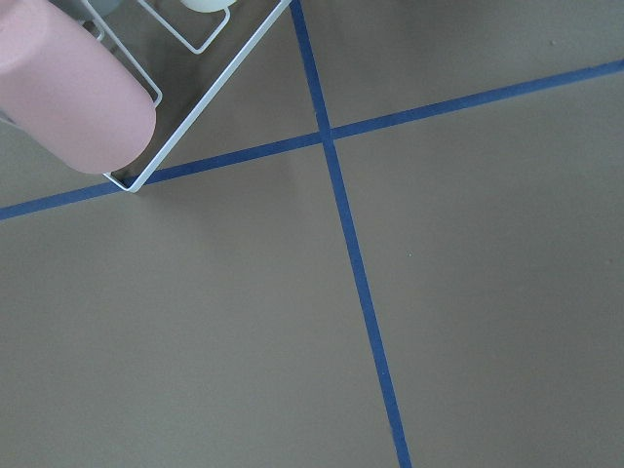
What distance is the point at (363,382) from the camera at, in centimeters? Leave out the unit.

38.6

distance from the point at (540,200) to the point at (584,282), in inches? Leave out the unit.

3.1

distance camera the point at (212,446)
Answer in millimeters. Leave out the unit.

387

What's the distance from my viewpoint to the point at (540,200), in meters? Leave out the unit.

0.386

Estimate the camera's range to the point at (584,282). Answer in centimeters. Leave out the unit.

38.4

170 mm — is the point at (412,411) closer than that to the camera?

nope

